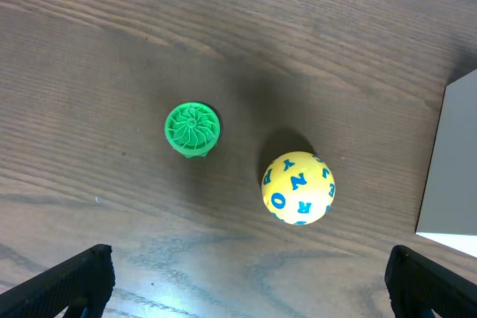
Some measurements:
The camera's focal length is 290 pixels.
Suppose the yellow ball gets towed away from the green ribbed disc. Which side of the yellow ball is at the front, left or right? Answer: right
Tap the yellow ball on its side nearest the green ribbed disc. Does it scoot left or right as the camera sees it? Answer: right
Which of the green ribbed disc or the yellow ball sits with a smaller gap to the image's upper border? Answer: the green ribbed disc
